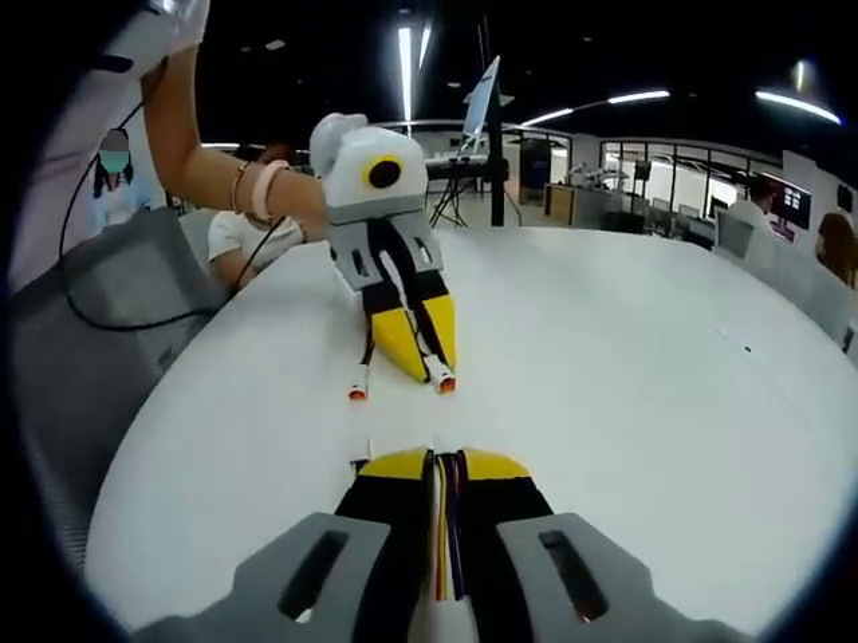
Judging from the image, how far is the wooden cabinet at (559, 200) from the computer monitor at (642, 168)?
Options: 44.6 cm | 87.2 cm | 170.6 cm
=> 170.6 cm
